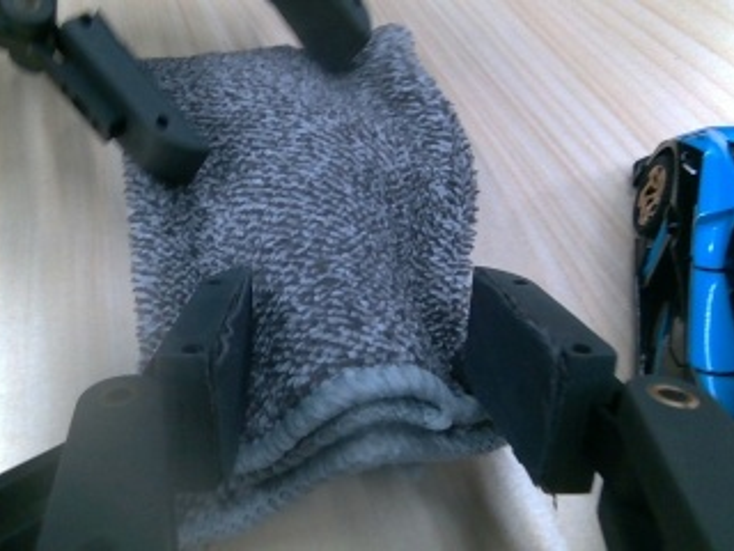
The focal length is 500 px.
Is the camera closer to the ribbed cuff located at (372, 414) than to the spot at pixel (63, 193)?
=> Yep.
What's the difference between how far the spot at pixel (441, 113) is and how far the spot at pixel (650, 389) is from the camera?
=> 2.7 inches.
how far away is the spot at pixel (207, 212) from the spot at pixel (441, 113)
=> 2.7 inches.
